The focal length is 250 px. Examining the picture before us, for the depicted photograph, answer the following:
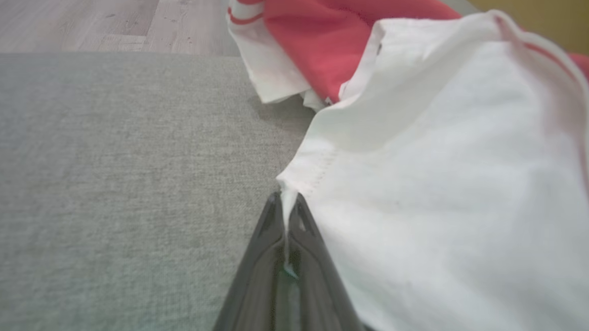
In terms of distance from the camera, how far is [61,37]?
2.444ft

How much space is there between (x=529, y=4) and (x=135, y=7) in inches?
48.45

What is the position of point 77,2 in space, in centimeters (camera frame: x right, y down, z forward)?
(-82.0, -62.3, 89.6)

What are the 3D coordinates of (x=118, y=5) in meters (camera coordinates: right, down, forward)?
(-0.680, -0.622, 0.937)

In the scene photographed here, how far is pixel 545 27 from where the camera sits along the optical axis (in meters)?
0.497

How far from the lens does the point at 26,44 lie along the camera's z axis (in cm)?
68.6

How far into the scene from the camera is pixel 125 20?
0.879 meters

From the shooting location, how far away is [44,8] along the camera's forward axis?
82.6 cm

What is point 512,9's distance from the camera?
55.4cm

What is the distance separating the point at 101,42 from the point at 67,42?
9.7 centimetres

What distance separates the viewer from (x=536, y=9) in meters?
0.510

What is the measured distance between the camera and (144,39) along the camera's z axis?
82.8 centimetres

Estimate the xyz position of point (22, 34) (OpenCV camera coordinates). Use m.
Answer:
(-0.852, -0.417, 0.716)

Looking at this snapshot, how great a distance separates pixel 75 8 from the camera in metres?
0.865
